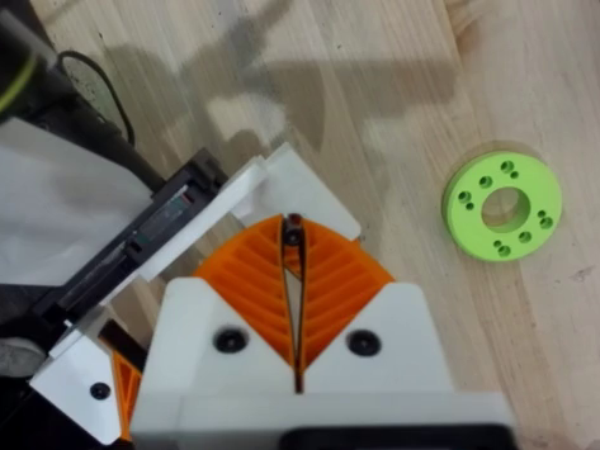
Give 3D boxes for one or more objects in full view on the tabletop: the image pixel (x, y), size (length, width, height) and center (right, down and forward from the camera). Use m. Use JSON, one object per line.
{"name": "green plastic ring", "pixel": [538, 212], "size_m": [0.089, 0.085, 0.021], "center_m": [0.158, -0.016, 0.377]}

